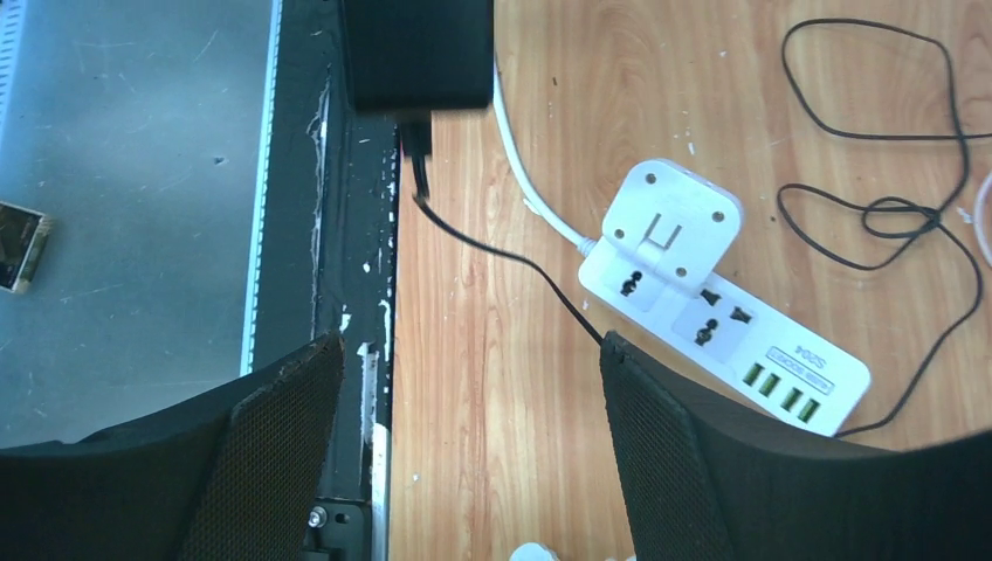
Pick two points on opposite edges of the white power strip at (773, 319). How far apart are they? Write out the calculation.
True size ≈ 16.0 cm
Endpoints: (611, 210), (870, 384)
Apparent size = sqrt((870 - 611)^2 + (384 - 210)^2) = 312 px
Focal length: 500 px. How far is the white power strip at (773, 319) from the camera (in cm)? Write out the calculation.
Depth = focal length * true size / apparent size = 500 * 16.0 / 312 = 25.6 cm
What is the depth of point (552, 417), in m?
0.33
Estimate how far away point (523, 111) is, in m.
0.37
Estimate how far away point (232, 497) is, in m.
0.08
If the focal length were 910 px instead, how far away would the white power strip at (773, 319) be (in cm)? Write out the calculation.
Depth = focal length * true size / apparent size = 910 * 16.0 / 312 = 46.7 cm
